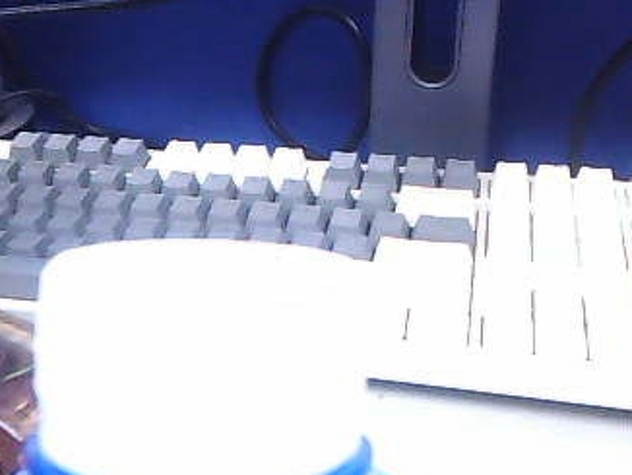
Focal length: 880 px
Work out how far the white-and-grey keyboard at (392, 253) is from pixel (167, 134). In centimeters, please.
24.9 cm
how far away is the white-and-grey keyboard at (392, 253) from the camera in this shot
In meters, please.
0.383 m
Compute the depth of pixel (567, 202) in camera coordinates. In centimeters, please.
41.1 cm
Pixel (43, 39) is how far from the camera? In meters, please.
0.567 m
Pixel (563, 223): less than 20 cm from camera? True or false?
False
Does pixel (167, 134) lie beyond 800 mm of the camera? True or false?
False
